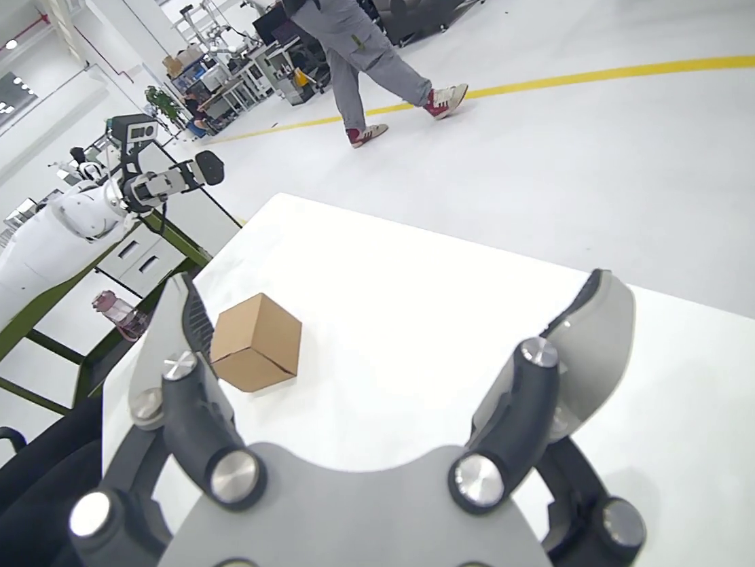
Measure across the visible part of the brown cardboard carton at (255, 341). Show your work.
Physical span ~ 11.2 cm
Edge pixels: (237, 304), (275, 382)
Span in pixels = sqrt((275 - 237)**2 + (382 - 304)**2) = 87 px
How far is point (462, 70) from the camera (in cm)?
244.7
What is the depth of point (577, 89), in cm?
156.1
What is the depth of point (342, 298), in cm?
44.7
